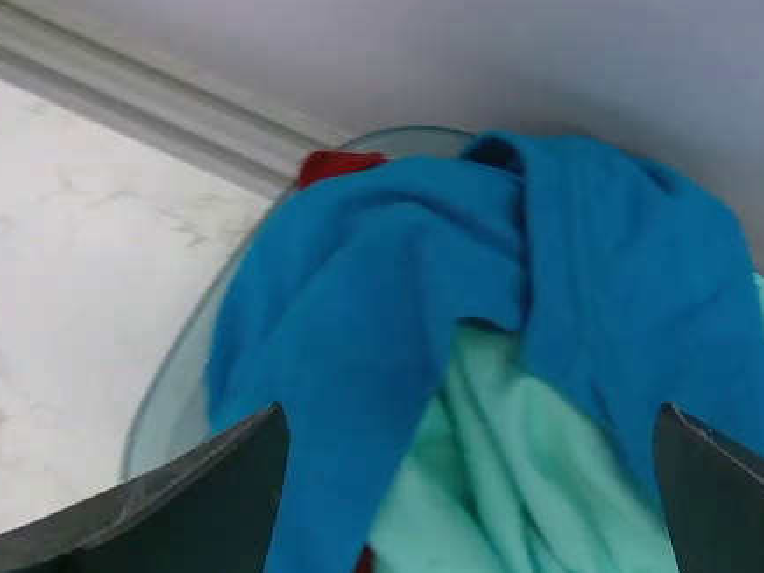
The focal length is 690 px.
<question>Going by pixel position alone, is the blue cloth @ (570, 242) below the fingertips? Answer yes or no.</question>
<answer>No.</answer>
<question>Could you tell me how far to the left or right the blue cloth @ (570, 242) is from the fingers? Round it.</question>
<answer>About 0.04 metres right.</answer>
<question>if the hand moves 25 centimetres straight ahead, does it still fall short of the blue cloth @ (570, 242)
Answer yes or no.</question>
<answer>No.</answer>
